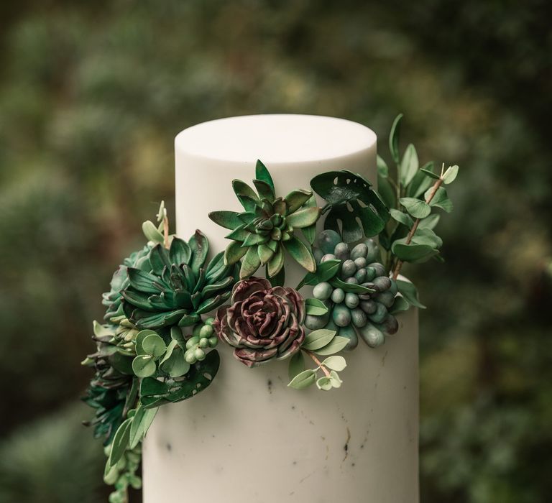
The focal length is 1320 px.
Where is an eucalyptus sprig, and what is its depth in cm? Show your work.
Pixel: (412, 205)
Edges: (400, 114), (415, 301)
Apparent size = √((415 - 400)² + (301 - 114)²) = 188 px
True size ≈ 14.5 cm
Depth = focal length × true size / apparent size = 1320 × 14.5 / 188 = 101.8 cm
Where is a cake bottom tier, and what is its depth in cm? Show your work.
Pixel: (294, 434)
Edges: (143, 462), (417, 410)
Apparent size = √((417 - 143)² + (462 - 410)²) = 279 px
True size ≈ 20.8 cm
Depth = focal length × true size / apparent size = 1320 × 20.8 / 279 = 98.4 cm
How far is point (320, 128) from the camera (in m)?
1.036
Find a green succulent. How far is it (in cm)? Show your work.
Pixel: (268, 225)
Edges: (226, 236), (318, 215)
Apparent size = √((318 - 226)² + (236 - 215)²) = 94 px
True size ≈ 6.7 cm
Depth = focal length × true size / apparent size = 1320 × 6.7 / 94 = 94.1 cm
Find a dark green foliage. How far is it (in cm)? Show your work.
Pixel: (177, 285)
Edges: (124, 312), (223, 261)
Apparent size = √((223 - 124)² + (312 - 261)²) = 111 px
True size ≈ 8.2 cm
Depth = focal length × true size / apparent size = 1320 × 8.2 / 111 = 97.5 cm
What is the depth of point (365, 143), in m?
1.000
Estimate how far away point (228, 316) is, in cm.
93.9
